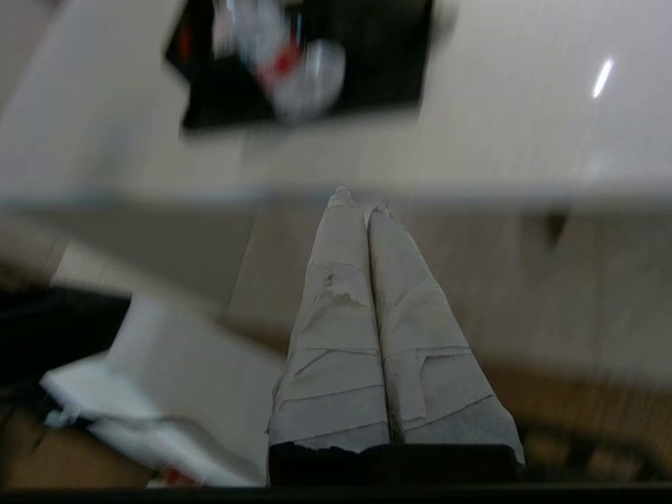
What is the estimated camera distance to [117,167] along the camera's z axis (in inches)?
24.89

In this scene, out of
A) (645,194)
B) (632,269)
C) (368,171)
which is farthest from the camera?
(632,269)

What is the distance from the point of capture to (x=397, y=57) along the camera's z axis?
485mm

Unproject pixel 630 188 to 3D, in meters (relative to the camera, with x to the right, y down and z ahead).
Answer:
(0.223, -0.048, 0.350)

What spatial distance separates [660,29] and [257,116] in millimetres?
397

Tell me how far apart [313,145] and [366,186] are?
0.085 metres

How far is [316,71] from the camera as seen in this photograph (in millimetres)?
509

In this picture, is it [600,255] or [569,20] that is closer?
[569,20]

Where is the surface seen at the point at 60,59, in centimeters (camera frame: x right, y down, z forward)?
(-48.9, -34.2, 79.5)

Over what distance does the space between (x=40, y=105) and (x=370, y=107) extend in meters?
0.628

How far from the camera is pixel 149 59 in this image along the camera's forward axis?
68.2 cm

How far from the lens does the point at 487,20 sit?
0.454 meters

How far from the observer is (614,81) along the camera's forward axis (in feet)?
1.253

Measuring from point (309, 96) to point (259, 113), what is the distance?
0.071 m

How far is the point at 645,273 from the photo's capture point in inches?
42.85

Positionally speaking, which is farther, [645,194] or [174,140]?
[174,140]

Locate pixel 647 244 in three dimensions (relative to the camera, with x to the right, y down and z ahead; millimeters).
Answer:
(740, -18, 1099)

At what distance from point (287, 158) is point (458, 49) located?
209mm

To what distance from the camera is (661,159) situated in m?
0.346

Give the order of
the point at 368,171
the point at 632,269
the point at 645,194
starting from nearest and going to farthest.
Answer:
the point at 645,194, the point at 368,171, the point at 632,269

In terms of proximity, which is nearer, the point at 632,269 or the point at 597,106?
the point at 597,106

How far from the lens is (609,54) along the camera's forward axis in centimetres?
39.1

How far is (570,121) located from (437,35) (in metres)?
0.169
